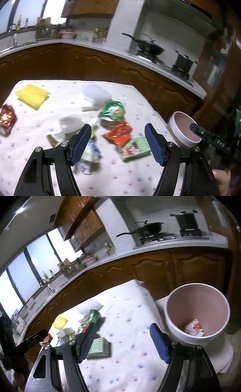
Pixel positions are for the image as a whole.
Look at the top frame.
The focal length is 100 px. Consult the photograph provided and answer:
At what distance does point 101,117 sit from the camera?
0.27 metres

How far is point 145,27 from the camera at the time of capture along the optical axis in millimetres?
1080

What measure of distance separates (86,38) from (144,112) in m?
1.66

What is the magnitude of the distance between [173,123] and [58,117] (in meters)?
0.43

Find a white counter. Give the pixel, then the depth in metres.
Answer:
(93, 45), 0.996 metres

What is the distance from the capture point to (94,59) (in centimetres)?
97.5

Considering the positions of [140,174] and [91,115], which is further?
[91,115]

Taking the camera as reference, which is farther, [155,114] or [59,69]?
[59,69]

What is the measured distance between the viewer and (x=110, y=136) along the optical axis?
23.2cm

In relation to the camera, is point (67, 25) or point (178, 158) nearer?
point (178, 158)

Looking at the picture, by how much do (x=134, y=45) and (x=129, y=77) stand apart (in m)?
0.52

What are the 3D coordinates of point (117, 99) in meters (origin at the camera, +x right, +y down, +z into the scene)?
(-0.011, 0.008, 0.416)

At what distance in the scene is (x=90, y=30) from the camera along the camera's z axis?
53.54 inches

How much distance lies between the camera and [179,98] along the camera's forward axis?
0.80 m

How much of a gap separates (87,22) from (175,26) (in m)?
1.47

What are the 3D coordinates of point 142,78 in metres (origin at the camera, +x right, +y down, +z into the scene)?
(0.203, -0.178, 0.868)

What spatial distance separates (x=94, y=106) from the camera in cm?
32.1

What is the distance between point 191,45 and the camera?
0.92 m
